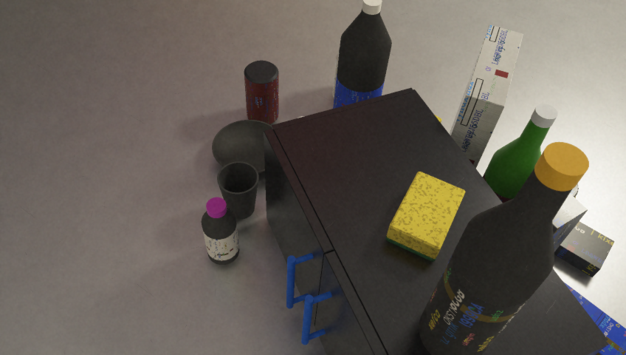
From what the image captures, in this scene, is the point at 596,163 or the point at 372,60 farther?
the point at 596,163

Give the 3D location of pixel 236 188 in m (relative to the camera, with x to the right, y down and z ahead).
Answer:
(-0.137, 0.019, 0.953)

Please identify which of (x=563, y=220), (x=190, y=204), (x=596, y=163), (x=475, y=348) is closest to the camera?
(x=475, y=348)

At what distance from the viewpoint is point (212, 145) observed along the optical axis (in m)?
1.009

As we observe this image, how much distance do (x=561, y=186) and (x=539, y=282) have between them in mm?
107

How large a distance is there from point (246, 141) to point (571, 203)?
0.596 metres

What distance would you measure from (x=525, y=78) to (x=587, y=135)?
19.6 centimetres

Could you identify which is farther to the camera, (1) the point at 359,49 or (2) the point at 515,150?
(1) the point at 359,49

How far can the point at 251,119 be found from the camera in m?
1.083

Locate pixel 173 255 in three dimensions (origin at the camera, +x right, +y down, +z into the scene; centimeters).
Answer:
(-23.6, 13.2, 89.5)

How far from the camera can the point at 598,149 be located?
1.096 meters

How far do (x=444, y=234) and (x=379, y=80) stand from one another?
38.3 centimetres

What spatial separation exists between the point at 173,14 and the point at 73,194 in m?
0.561

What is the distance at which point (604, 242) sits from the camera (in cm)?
91.8

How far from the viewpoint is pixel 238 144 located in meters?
1.051

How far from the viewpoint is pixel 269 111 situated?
105.9 cm

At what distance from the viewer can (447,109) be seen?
1.149 m

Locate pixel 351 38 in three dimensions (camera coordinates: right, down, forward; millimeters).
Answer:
(64, -231, 879)

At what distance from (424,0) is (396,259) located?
961 mm

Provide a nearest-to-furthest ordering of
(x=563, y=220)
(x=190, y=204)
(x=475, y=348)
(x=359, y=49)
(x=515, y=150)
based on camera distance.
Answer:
(x=475, y=348) → (x=563, y=220) → (x=515, y=150) → (x=359, y=49) → (x=190, y=204)

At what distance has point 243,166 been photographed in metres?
0.916

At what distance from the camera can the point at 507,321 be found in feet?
1.602
